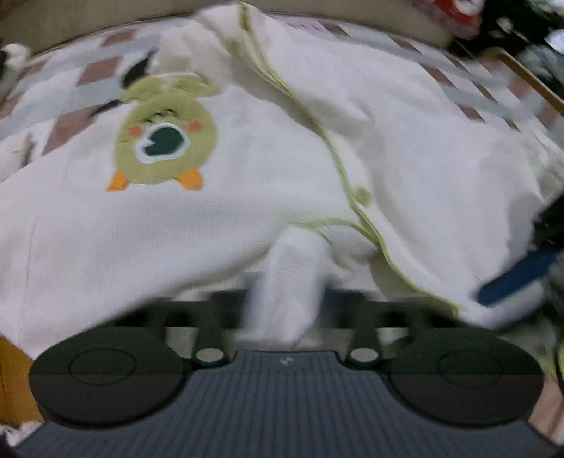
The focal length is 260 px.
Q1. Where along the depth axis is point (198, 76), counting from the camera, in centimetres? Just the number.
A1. 22.9

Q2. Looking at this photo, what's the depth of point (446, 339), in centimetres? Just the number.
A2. 6.1

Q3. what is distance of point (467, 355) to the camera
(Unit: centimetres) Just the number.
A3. 5.2

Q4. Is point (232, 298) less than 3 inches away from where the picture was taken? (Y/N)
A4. N

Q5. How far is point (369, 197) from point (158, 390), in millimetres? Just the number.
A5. 191

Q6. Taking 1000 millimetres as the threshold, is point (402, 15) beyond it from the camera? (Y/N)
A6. N

